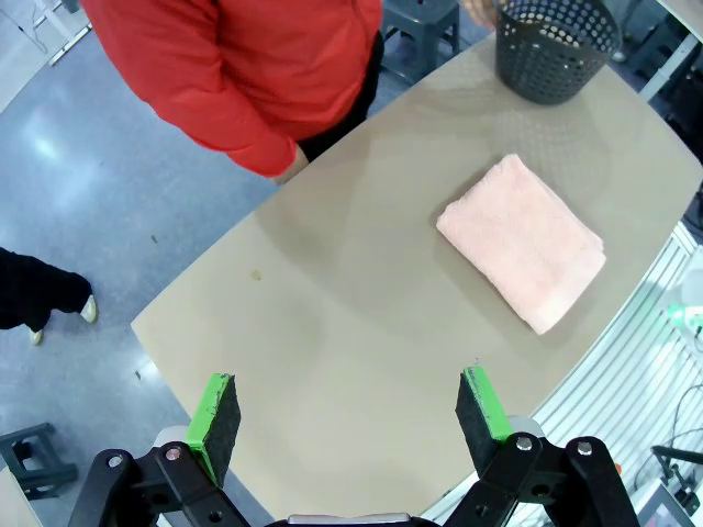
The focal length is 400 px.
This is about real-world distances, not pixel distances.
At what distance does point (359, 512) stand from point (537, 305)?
1.477 ft

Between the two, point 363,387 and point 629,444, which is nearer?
point 363,387

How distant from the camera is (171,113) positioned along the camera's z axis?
1.451 feet

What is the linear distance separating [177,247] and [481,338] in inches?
57.14

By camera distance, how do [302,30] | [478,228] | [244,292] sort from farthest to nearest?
[244,292] → [478,228] → [302,30]

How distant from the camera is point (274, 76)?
21.06 inches

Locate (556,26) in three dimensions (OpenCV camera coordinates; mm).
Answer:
(462, -547, 694)

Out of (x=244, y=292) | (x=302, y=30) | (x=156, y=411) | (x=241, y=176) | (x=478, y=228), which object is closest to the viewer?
(x=302, y=30)

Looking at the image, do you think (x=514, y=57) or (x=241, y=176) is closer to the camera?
(x=514, y=57)

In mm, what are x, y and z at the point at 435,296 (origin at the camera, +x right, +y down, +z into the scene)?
(143, 46, 660)

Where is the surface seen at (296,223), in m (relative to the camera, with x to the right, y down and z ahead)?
(-0.098, -0.083, 0.707)

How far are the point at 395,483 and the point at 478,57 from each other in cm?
87.0

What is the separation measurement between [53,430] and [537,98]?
7.810ft

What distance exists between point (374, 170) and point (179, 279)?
41.6 centimetres

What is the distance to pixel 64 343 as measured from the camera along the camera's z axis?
5.284 ft

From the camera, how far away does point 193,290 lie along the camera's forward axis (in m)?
0.69

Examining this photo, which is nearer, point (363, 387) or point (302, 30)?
point (302, 30)

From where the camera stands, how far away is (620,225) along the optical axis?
0.66 meters

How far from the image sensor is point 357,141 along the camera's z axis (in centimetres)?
73.6

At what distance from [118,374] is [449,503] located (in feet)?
5.00

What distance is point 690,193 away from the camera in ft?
2.17

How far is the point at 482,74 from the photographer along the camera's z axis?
75.7 centimetres

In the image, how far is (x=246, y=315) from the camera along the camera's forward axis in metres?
0.68
